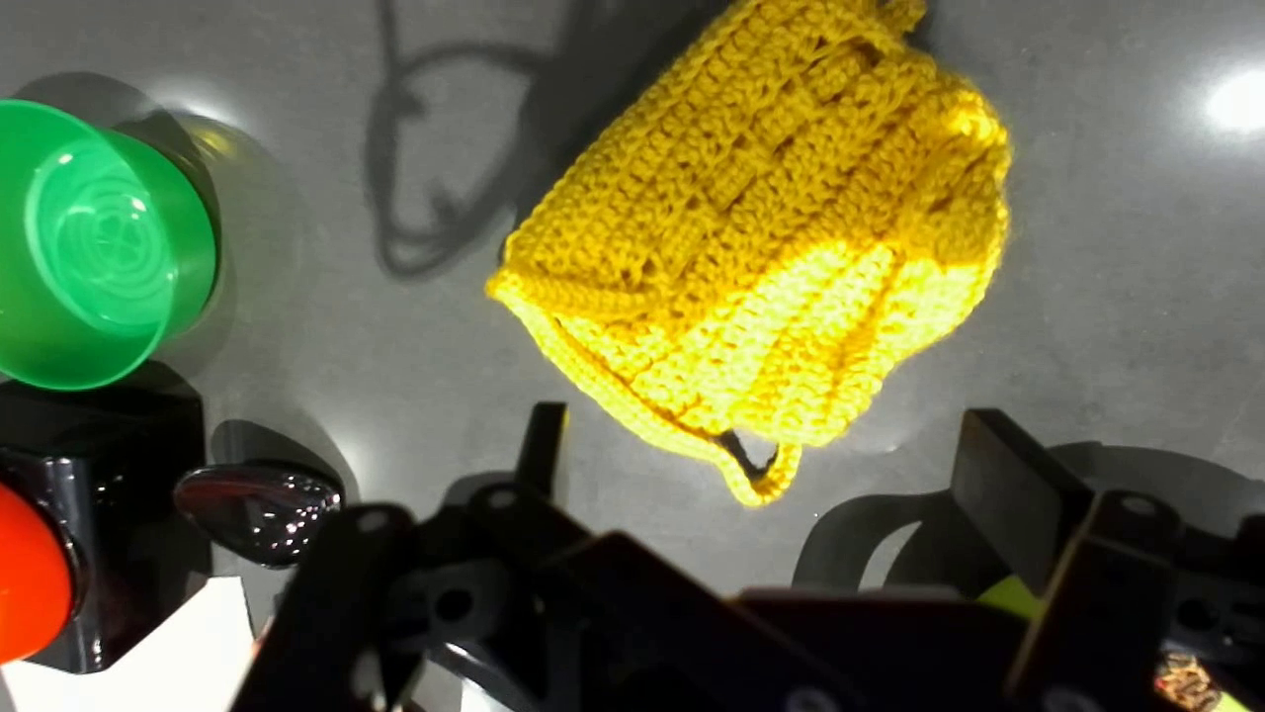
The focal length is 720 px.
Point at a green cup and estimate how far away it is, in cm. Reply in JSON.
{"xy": [107, 240], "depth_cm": 34.1}
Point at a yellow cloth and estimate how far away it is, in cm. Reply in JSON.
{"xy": [757, 245], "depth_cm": 25.6}
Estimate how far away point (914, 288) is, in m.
0.251
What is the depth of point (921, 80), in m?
0.237
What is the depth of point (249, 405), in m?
0.359
